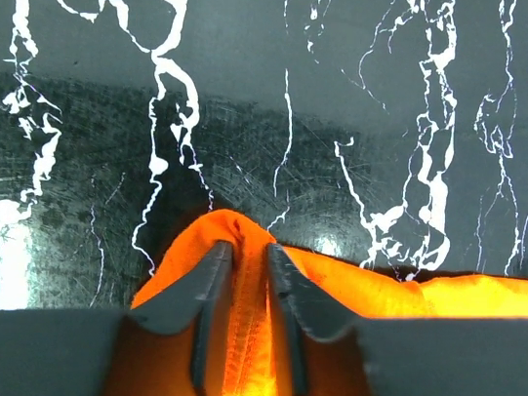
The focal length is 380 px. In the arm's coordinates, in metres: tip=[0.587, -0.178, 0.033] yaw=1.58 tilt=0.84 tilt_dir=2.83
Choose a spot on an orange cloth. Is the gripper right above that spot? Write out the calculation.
Orange cloth: at (373, 295)
Spot straight below the gripper: (249, 252)
Gap right in the picture ≈ 0.061 m
Gap up in the picture ≈ -0.025 m
Picture right, in the arm's axes = (cos(yaw), sin(yaw)) = (cos(1.58), sin(1.58)) = (-0.009, 1.000)
Picture up, in the arm's axes = (-sin(yaw), cos(yaw)) = (-1.000, -0.009)
Move = gap right × picture right + gap up × picture up = 0.061 × (-0.009, 1.000) + (-0.025) × (-1.000, -0.009) = (0.024, 0.061) m
Goal = tip + move = (0.587, -0.178) + (0.024, 0.061) = (0.611, -0.117) m
Distance to move = √(0.024² + 0.061²) = 0.066 m
Lined up (within 0.02 m)? 0.066 ≥ 0.02, so no
